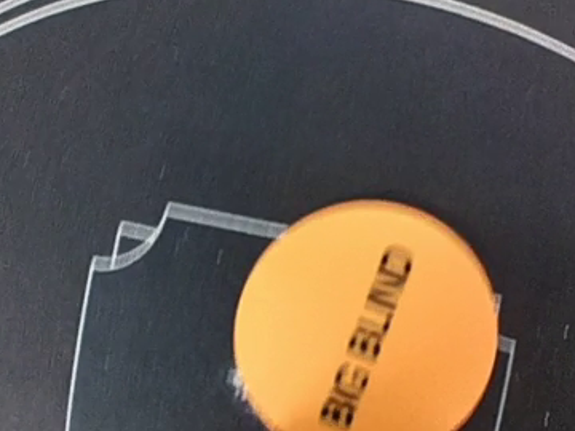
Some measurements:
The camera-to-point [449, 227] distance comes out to 10.3 centimetres.
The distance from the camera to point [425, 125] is 10.6 centimetres.
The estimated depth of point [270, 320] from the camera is 9.9 centimetres.
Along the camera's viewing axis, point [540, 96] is 10.4 centimetres out.
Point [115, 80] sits 11.5 centimetres from the camera.
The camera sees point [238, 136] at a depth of 11.0 centimetres.
